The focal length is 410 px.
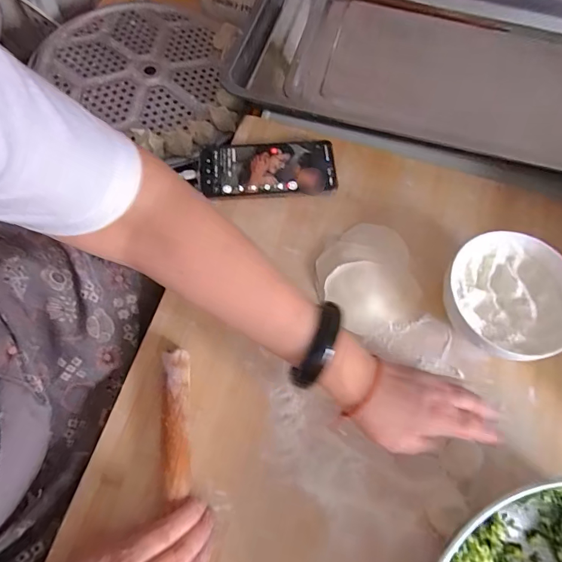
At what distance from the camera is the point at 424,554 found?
354mm

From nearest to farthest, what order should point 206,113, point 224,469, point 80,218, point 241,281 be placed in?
point 80,218, point 241,281, point 224,469, point 206,113

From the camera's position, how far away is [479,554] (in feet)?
1.100

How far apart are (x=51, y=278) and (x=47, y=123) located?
0.247 meters

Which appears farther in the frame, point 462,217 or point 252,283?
point 462,217

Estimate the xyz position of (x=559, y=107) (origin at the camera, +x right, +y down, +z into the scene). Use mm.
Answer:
(453, -282, 667)

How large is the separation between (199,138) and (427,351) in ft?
1.386

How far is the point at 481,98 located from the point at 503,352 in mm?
520

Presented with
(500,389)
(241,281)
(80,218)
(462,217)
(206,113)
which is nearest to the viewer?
(80,218)

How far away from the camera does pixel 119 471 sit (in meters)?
0.377

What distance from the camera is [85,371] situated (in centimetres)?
41.2

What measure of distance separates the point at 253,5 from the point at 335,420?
712 millimetres

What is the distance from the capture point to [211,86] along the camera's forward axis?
637 millimetres

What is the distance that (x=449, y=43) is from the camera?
2.271ft

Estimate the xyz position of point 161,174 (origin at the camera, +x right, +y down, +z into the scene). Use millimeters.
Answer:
(-81, -72, 278)

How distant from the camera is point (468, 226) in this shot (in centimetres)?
49.5

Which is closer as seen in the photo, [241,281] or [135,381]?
[241,281]

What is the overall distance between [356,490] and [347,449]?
0.036 m

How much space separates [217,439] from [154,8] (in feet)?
2.249

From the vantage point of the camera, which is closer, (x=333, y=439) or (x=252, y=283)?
(x=252, y=283)

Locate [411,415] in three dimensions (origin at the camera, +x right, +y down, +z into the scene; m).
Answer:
(0.100, 0.104, 0.315)

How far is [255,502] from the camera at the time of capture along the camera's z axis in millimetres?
371

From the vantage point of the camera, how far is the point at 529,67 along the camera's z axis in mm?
677
